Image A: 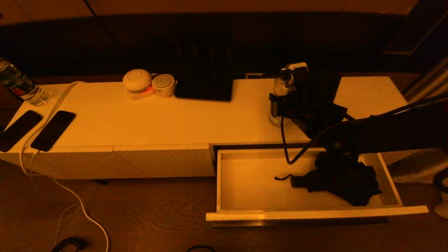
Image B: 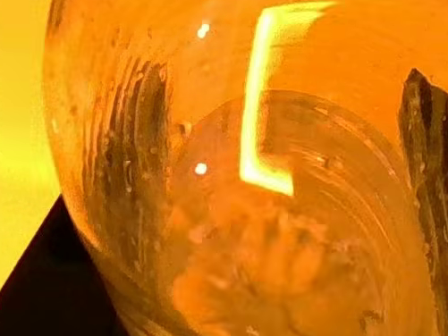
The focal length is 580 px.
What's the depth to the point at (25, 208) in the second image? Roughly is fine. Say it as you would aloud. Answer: twenty-one centimetres
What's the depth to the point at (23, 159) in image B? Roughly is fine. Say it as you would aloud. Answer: twenty-two centimetres
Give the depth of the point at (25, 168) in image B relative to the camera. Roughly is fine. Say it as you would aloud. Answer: twenty-two centimetres
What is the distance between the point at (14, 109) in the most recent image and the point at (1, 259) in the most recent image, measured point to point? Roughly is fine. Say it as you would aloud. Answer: six centimetres
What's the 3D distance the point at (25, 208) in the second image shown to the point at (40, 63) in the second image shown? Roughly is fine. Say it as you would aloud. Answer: six centimetres
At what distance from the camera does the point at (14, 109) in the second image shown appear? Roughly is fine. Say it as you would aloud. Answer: twenty-two centimetres
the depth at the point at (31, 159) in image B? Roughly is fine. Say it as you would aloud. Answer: twenty-two centimetres
